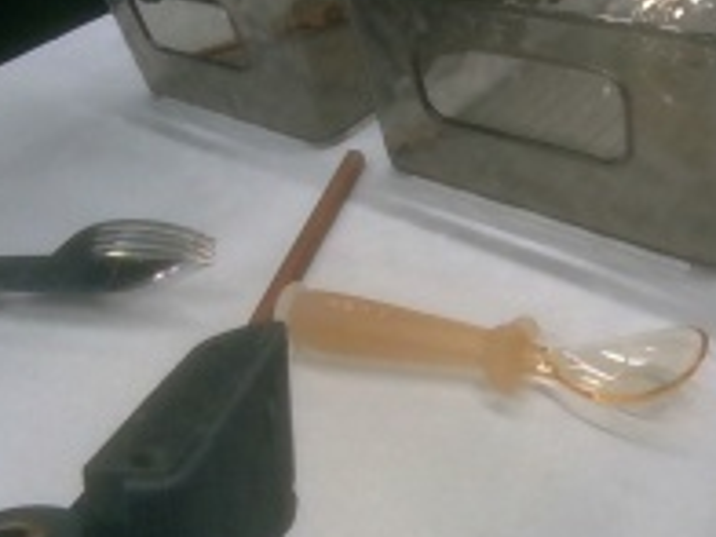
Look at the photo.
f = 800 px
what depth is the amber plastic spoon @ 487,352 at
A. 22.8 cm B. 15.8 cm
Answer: A.
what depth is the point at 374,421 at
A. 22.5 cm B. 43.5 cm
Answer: A.
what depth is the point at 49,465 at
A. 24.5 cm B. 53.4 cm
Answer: A.
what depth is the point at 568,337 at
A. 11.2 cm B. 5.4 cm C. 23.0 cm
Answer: C.
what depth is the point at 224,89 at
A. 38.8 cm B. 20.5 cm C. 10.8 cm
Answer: A.
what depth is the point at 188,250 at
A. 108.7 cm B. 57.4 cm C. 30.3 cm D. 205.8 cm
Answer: C.
